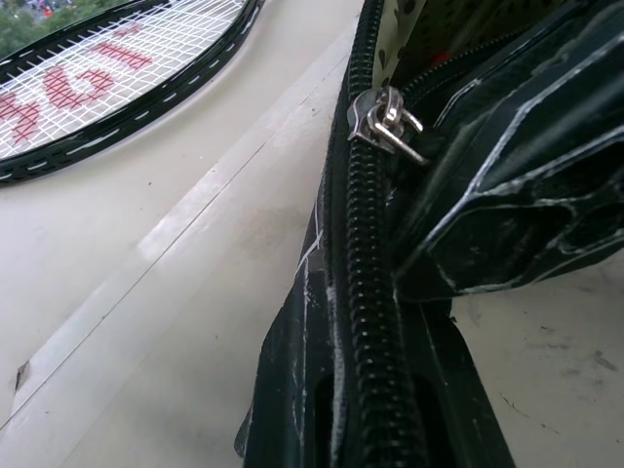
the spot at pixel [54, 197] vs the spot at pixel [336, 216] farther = The spot at pixel [54, 197].
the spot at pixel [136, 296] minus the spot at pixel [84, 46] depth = -0.19 meters.
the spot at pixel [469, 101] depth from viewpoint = 0.06 meters.
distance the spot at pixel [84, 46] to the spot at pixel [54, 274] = 0.28 meters.
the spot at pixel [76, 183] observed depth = 0.25 meters.
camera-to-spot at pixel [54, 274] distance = 0.20 meters.
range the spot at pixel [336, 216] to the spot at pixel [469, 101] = 0.03 meters.
